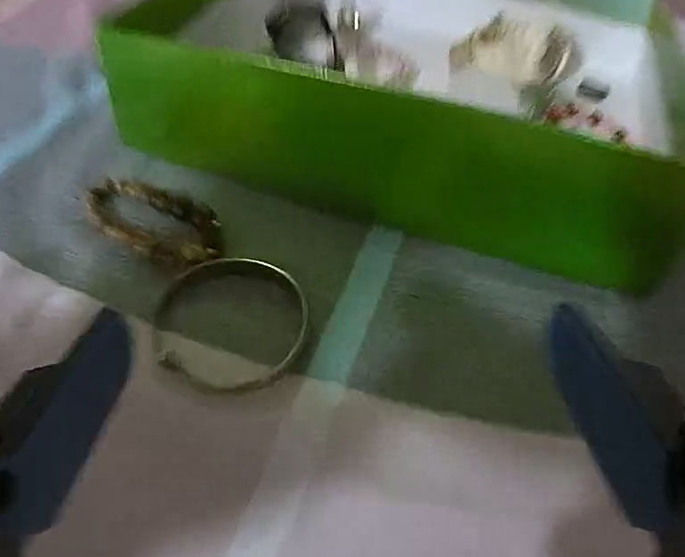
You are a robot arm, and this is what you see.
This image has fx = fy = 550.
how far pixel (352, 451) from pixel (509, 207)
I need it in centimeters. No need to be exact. Roughly 11 cm.
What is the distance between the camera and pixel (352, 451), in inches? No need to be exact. Its depth is about 7 in.
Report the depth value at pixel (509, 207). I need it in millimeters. About 206 mm.
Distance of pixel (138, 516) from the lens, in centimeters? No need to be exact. 16 cm from the camera.
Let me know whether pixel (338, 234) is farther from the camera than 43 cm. No
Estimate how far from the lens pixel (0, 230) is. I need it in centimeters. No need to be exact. I'd say 23 cm.
